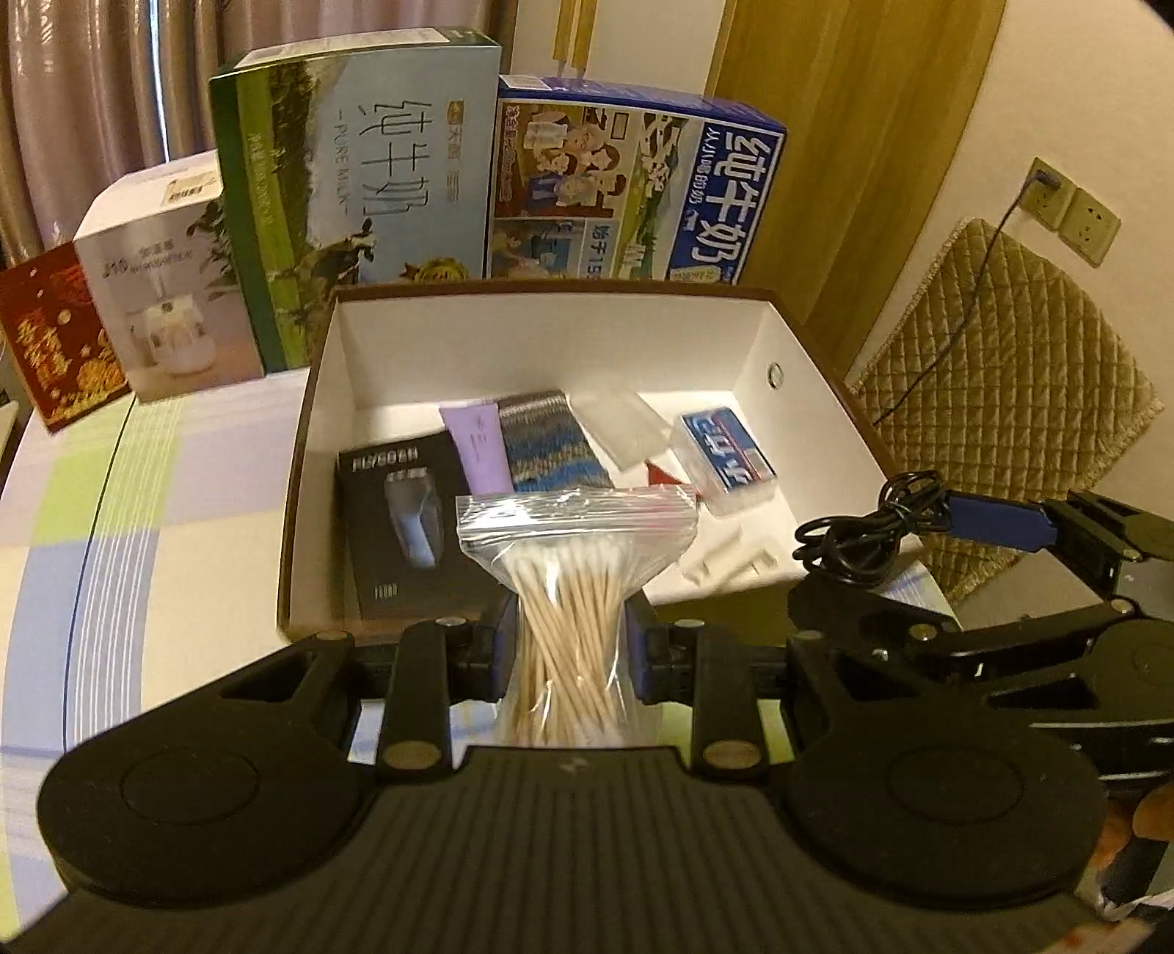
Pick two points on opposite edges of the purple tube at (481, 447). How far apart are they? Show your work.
Physical size: about 3.2 cm
Endpoints: (458, 452), (503, 443)
Size in pixels = sqrt((503 - 458)^2 + (452 - 443)^2) = 46 px
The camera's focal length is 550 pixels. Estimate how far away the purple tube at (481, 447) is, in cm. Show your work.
Depth = focal length * physical size / size in pixels = 550 * 3.2 / 46 = 38.3 cm
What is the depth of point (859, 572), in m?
0.14
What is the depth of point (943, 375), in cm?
71.2
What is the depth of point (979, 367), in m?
0.65
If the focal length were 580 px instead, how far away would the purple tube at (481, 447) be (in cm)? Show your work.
Depth = focal length * physical size / size in pixels = 580 * 3.2 / 46 = 40.3 cm
